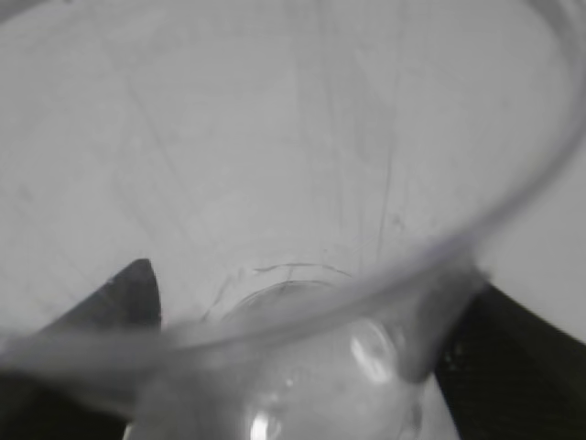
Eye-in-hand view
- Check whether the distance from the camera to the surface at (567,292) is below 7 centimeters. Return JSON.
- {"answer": false}
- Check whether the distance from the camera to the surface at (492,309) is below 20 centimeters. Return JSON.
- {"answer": true}
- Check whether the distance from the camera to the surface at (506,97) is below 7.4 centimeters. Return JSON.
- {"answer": false}
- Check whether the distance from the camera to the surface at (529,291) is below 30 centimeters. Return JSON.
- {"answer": true}
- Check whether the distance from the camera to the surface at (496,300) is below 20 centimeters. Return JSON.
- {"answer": true}
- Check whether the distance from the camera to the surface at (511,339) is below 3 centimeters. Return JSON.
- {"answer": false}
